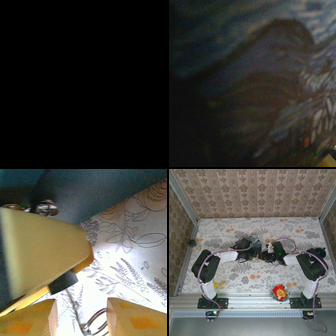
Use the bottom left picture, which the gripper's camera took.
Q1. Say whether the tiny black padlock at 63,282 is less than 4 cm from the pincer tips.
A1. yes

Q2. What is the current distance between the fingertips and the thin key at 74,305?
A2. 9.6 cm

